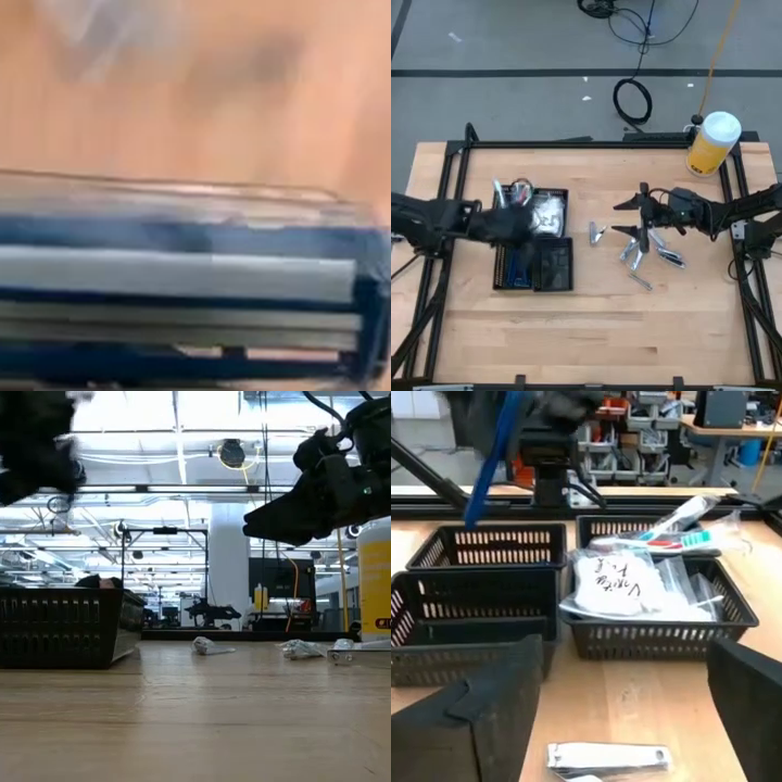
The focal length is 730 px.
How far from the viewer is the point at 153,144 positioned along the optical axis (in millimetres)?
359

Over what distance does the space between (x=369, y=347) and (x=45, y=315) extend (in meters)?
0.032

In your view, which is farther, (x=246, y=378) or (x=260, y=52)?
(x=260, y=52)

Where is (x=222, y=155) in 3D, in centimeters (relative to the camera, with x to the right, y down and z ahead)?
(1.2, -2.0, 38.4)

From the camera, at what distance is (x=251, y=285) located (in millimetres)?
74

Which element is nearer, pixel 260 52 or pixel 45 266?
pixel 45 266

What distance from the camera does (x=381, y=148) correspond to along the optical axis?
0.466m

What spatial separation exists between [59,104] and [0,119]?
0.108 feet

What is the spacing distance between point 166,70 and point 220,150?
0.050 m

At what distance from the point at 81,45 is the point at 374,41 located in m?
0.225

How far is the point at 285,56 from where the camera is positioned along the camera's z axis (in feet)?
1.464

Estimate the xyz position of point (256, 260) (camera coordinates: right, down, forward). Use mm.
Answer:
(5, 6, 74)

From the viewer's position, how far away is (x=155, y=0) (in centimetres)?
40.0

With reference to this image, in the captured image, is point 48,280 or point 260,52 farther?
point 260,52

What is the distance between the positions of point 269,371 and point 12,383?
0.085 ft

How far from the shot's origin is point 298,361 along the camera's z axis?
3.03 inches

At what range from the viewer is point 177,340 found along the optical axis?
0.243 ft

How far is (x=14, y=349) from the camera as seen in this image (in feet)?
0.231

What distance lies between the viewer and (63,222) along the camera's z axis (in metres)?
0.070

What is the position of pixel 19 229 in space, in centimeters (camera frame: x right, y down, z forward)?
(-1.7, 0.3, 6.9)
